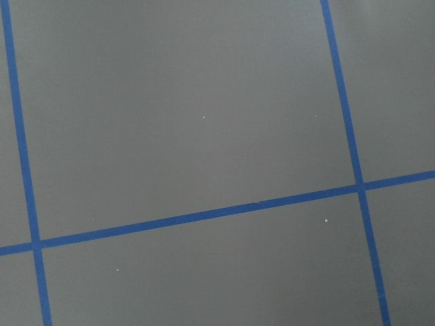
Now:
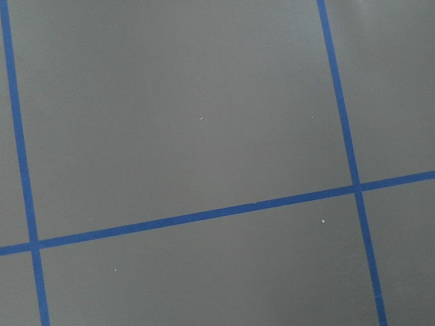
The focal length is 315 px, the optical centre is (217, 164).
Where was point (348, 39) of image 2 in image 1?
[351, 37]
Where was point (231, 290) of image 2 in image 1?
[233, 290]
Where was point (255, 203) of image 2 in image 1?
[257, 202]
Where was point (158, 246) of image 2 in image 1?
[160, 246]
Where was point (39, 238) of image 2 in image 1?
[41, 238]
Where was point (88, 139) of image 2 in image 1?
[90, 138]
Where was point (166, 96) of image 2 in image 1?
[168, 95]
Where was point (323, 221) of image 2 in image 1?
[326, 220]
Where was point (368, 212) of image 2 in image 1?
[371, 212]
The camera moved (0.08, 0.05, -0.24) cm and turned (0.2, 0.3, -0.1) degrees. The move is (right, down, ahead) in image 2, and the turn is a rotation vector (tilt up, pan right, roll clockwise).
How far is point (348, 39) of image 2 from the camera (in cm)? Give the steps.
In image 1: (351, 37)
Lens distortion: small
With the camera's turn undone = (351, 37) rotated by (-0.2, -0.3, 0.1) degrees = (349, 39)
Disparity in x = 349 - 348 = 1 px, too small to triangulate
Estimated depth ≈ 41.6 cm
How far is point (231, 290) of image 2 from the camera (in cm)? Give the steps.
In image 1: (233, 290)
Lens distortion: small
With the camera's turn undone = (233, 290) rotated by (-0.2, -0.3, 0.1) degrees = (231, 291)
Disparity in y = 291 - 290 = 1 px, too small to triangulate
Estimated depth ≈ 38.8 cm
